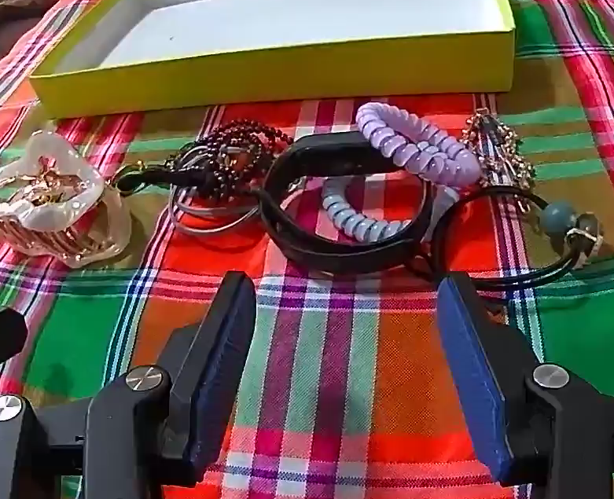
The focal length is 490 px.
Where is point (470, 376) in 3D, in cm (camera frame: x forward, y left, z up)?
(8.8, -3.1, -2.6)

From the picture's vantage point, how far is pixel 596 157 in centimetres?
17.5

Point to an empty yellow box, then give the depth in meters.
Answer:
(282,81), 0.225 meters

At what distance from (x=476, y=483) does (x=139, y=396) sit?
9.5 cm

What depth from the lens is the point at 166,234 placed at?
195 millimetres

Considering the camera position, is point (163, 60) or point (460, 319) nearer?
point (460, 319)

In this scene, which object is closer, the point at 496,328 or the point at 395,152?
the point at 496,328

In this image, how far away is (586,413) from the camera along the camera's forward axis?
0.067 m

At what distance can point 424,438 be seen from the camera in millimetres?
131

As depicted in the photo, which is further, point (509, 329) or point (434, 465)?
point (434, 465)

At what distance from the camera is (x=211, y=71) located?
0.227 metres

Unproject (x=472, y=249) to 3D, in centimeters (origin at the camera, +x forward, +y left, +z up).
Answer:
(16.4, -5.8, -0.1)

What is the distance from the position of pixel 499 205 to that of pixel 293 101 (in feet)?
0.384

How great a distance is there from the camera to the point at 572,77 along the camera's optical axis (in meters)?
0.204

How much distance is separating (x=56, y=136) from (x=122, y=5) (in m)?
0.199

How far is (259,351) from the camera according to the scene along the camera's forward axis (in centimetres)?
15.9

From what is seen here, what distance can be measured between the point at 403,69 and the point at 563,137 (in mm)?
79

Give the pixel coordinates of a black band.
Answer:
[346,210]

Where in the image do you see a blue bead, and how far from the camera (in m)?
(550,222), 0.153 m

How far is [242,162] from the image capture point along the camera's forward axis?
0.200m
